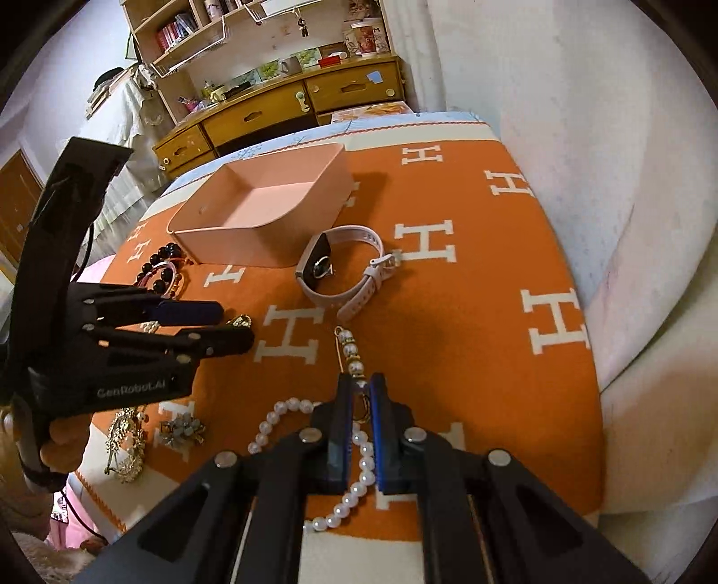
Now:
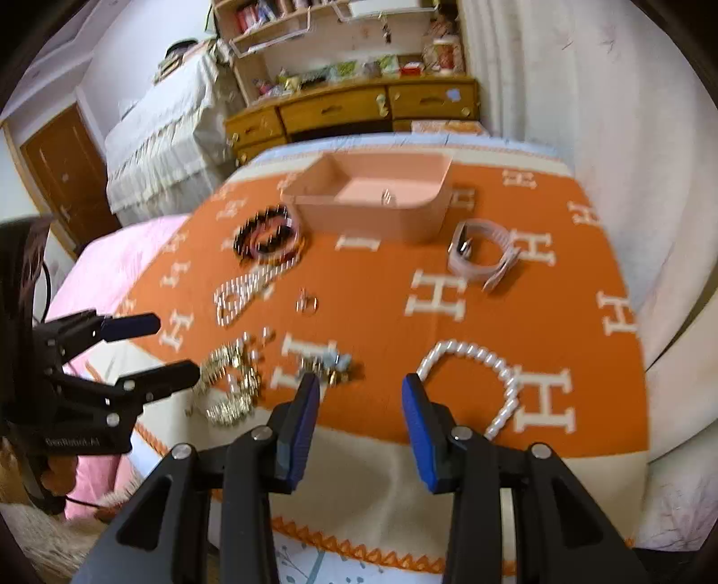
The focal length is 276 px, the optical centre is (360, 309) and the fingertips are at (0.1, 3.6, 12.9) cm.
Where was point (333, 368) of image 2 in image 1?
[183, 435]
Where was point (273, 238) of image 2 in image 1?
[157, 283]
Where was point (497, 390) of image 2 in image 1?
[351, 457]
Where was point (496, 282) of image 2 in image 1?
[360, 306]
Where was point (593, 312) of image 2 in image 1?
[510, 324]
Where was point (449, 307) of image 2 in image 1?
[300, 349]
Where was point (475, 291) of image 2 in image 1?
[333, 321]
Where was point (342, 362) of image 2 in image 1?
[190, 429]
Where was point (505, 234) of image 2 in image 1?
[378, 234]
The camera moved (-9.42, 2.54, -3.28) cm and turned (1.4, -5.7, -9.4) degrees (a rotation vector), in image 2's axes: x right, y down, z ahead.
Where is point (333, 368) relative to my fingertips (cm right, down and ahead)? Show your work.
In image 1: (183, 435)
Lens distortion: too large to triangulate
Estimated depth ≈ 18.7 cm
Right of the camera = (x − centre x) × depth ÷ focal length = (333 − 360) × 18.7 ÷ 276 = -1.8 cm
Down from the camera = (y − centre y) × depth ÷ focal length = (368 − 309) × 18.7 ÷ 276 = 4.0 cm
Offset = (right, down, depth) − fingertips = (-1.8, 4.0, 18.7) − (0.1, 3.6, 12.9) = (-1.9, 0.4, 5.8) cm
Would closing now pinch that exact spot? no
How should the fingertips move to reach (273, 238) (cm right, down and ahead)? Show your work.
In image 1: (157, 283)
Lens distortion: too large to triangulate
Estimated depth ≈ 29.7 cm
Right of the camera ≈ -9.9 cm
Down from the camera ≈ -8.2 cm
Offset = (right, down, depth) − fingertips = (-9.9, -8.2, 29.7) − (0.1, 3.6, 12.9) = (-10.0, -11.8, 16.8) cm
Would closing now pinch that exact spot? no
